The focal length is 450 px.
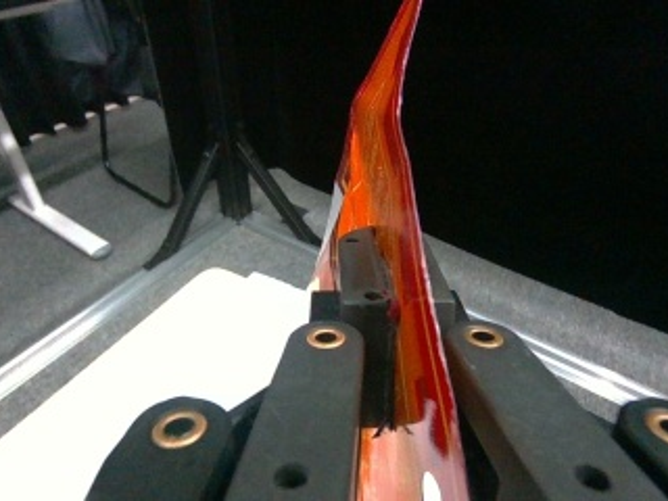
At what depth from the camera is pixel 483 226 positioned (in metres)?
1.28

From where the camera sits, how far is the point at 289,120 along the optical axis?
147.9cm

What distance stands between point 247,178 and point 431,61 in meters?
0.75

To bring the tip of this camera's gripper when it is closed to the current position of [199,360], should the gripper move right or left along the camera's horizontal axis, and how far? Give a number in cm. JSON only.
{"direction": "left", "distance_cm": 13.9}

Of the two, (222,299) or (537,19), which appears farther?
(537,19)

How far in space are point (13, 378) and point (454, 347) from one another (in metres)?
1.35

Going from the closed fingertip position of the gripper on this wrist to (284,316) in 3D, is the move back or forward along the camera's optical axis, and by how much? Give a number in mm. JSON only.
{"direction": "forward", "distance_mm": 366}

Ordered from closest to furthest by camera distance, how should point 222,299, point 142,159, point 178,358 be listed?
point 178,358
point 222,299
point 142,159

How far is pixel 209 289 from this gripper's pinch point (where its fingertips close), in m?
0.44

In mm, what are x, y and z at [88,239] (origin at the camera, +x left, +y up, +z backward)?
(796, 37, -1469)

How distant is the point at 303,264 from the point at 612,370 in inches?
36.48

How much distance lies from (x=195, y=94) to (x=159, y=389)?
116.6cm

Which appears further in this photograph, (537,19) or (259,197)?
(259,197)

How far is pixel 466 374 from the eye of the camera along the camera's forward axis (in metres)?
0.07

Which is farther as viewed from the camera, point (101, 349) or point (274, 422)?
point (101, 349)

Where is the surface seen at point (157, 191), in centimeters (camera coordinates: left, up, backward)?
(67.8, 22.9, -174.4)

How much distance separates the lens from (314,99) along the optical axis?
138.2cm

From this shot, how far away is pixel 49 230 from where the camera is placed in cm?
154.6

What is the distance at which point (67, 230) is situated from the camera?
4.902 ft

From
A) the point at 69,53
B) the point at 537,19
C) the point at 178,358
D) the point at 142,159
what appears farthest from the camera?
the point at 142,159

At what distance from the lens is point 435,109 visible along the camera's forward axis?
1167 mm

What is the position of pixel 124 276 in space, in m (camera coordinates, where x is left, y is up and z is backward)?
(0.646, -0.080, -1.395)

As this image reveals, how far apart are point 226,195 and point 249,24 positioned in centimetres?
55.5

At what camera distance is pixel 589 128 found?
996 mm

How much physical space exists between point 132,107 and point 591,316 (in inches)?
88.00

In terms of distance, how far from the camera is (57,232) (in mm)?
1498

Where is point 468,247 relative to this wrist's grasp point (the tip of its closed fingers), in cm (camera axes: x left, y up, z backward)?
(-38.9, 1.7, -122.9)
